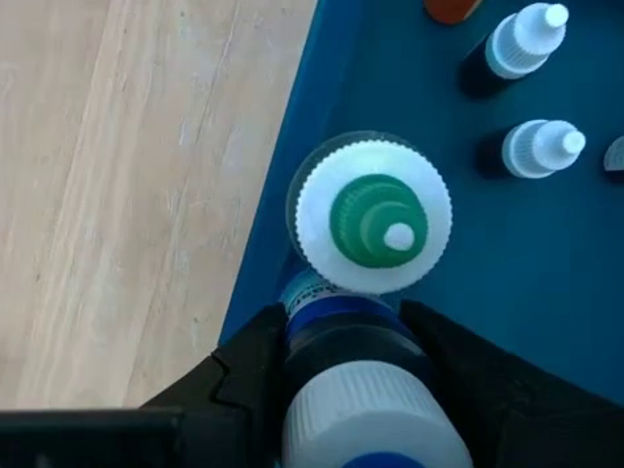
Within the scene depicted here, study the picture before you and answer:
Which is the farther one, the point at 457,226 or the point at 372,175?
the point at 457,226

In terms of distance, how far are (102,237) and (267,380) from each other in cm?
13.9

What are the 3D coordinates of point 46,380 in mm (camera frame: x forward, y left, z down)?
(186, 119, 66)

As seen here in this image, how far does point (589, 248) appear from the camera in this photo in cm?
18.1

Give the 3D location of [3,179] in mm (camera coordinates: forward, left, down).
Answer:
(177, 132, -23)

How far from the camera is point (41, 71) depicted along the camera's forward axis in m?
0.17

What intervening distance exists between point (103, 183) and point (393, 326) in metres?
0.15

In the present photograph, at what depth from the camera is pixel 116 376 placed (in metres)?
0.19

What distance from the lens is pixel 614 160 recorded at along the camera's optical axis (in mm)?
168

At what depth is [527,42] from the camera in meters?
0.13

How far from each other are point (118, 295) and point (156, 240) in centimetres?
3.0

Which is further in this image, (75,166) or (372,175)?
(75,166)

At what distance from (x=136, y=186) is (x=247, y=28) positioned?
0.08 metres

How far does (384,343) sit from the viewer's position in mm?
75

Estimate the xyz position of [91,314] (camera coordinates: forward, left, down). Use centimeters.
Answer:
(18.3, 9.7, 3.5)

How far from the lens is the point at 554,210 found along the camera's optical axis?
179mm

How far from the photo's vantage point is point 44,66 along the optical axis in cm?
17.2

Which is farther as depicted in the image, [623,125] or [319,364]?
[623,125]

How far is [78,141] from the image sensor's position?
175 mm

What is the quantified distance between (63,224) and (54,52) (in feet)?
0.23

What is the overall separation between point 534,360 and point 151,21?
0.704 feet
